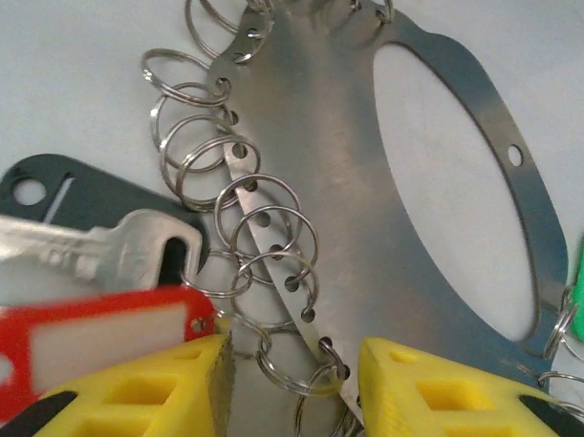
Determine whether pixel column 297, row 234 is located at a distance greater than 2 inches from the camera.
Yes.
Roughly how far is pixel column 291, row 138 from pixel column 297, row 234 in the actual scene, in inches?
1.1 inches.
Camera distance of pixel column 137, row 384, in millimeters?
71 millimeters.
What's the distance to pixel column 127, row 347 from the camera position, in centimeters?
8.1 centimeters.
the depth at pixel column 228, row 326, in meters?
0.097 meters.
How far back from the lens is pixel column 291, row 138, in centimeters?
11.1 centimeters.
